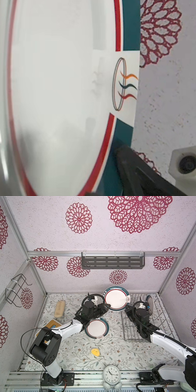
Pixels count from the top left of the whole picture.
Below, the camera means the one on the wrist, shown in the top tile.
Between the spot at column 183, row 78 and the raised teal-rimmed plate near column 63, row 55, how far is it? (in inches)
21.9 in
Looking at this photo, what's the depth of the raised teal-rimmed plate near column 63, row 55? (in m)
0.145 m
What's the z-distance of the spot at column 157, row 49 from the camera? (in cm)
66.9 cm
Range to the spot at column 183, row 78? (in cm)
66.0 cm
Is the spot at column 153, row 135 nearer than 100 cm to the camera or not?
Yep
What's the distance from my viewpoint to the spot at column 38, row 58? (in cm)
12.1 cm
